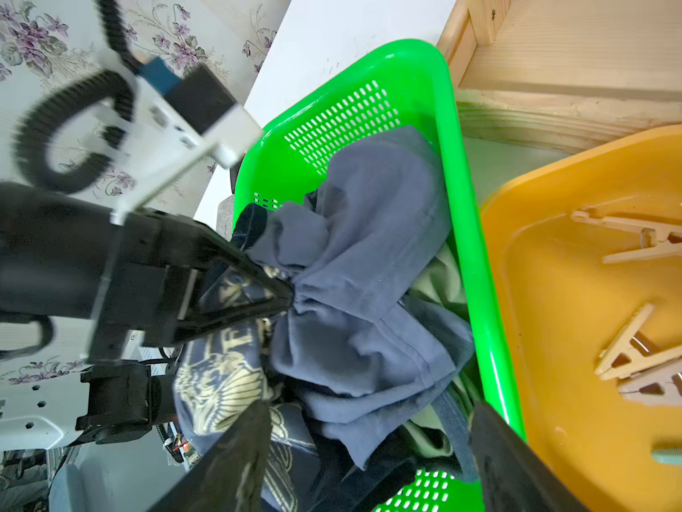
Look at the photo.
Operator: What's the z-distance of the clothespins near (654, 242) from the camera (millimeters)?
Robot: 187
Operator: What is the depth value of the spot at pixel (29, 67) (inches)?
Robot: 18.2
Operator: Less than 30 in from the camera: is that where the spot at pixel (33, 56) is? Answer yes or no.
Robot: Yes.
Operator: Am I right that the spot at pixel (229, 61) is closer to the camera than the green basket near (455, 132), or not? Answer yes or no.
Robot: No.
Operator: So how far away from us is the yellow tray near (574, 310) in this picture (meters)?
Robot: 0.209
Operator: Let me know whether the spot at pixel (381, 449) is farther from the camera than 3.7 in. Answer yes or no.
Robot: Yes.
